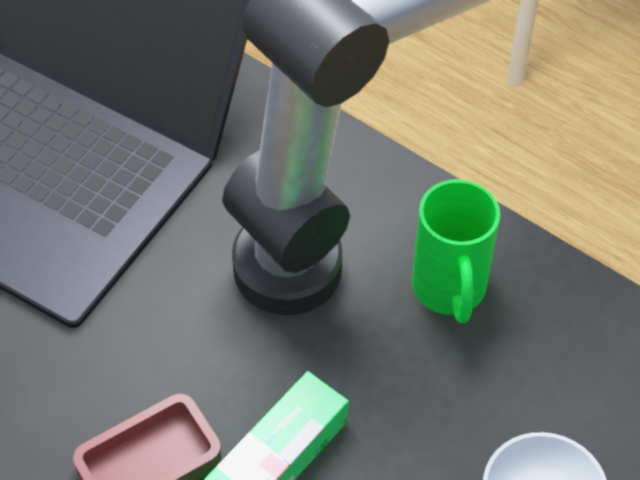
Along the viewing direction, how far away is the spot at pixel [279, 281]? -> It's 1.25 metres away.
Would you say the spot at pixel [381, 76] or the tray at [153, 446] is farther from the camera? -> It's the spot at pixel [381, 76].
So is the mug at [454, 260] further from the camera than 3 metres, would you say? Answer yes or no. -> No
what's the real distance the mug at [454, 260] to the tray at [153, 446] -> About 0.30 metres, straight-line.
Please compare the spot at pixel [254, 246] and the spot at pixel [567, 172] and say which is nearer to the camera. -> Should be the spot at pixel [254, 246].
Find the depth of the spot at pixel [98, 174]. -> The spot at pixel [98, 174] sits about 1.35 metres away.
